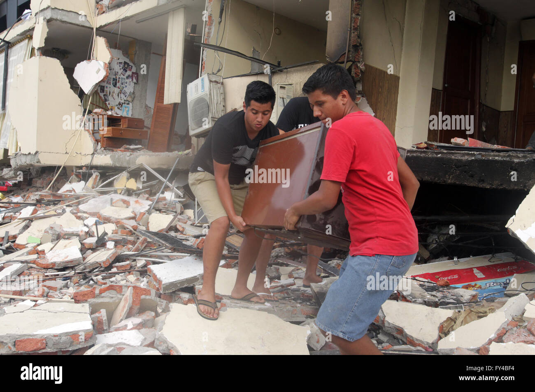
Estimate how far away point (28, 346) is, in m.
2.414
